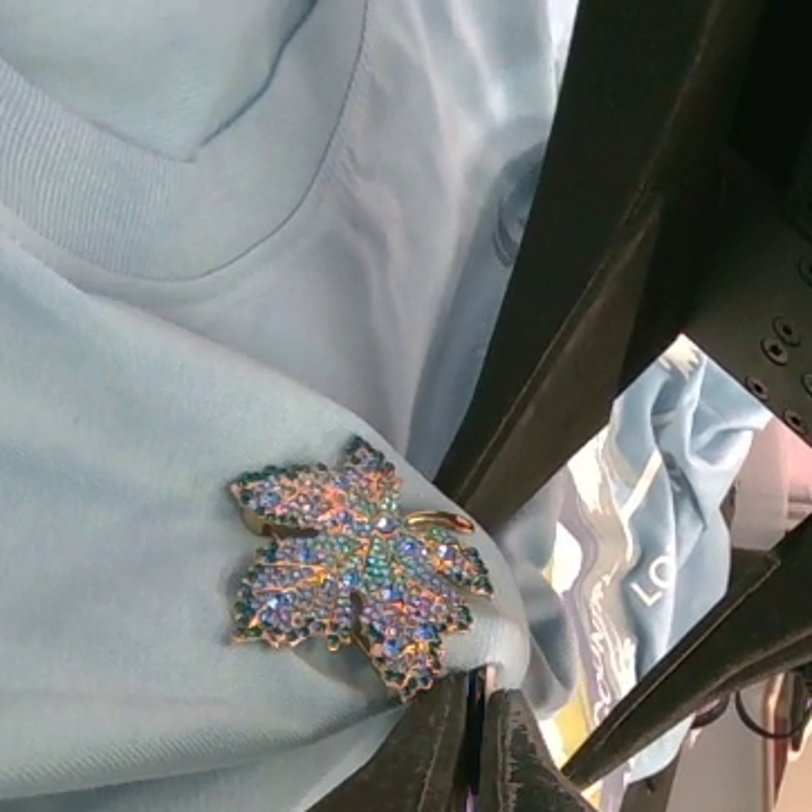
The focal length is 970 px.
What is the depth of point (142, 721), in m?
0.128
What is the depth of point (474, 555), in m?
0.151
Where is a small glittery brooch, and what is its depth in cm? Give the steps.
Location: (360, 577)
Opposite edges: (248, 522), (465, 597)
Apparent size = √((465 − 248)² + (597 − 522)²) = 230 px
Actual size ≈ 3.4 cm
Depth = focal length × actual size ÷ apparent size = 970 × 3.4 ÷ 230 = 14.3 cm
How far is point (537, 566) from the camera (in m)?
0.310
